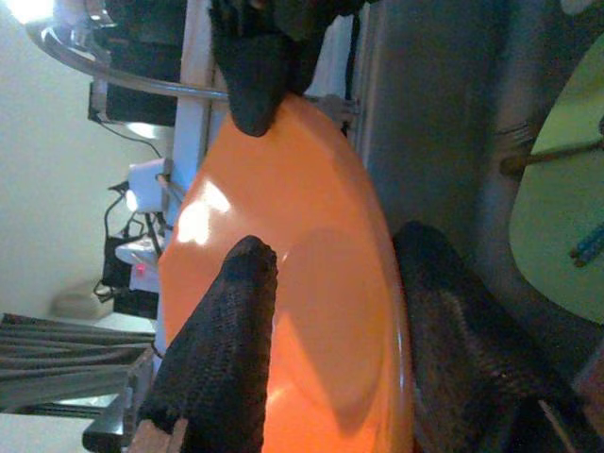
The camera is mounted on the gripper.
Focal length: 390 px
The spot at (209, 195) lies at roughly 25.2 cm from the camera.
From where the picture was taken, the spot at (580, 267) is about 31.1 cm away.
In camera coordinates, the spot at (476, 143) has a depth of 43.8 cm.
